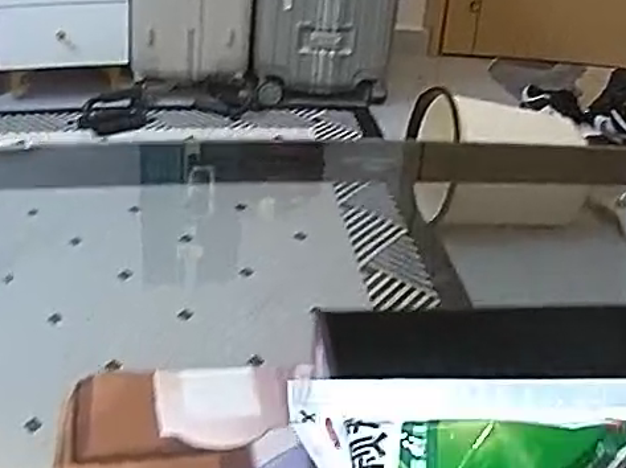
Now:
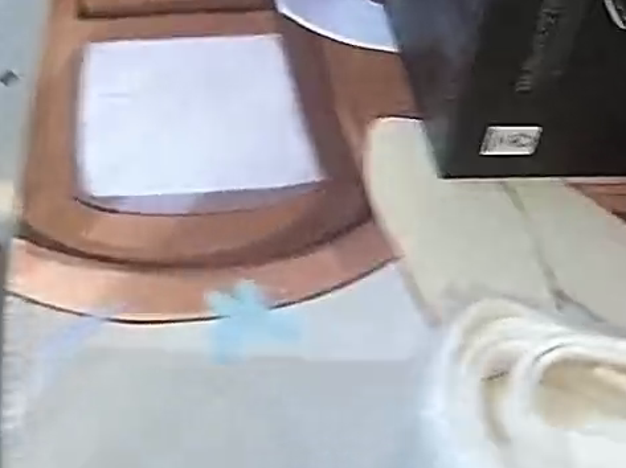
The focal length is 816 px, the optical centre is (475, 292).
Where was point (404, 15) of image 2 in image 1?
out of view
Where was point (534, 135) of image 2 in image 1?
out of view
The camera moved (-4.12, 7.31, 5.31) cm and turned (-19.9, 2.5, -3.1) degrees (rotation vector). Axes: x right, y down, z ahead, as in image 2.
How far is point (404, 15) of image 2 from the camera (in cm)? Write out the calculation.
Same point in image 1: out of view, so can't triangulate
Estimated depth ≈ 21.7 cm
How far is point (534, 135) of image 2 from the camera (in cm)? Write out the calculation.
Same point in image 1: out of view, so can't triangulate
Estimated depth ≈ 19.1 cm
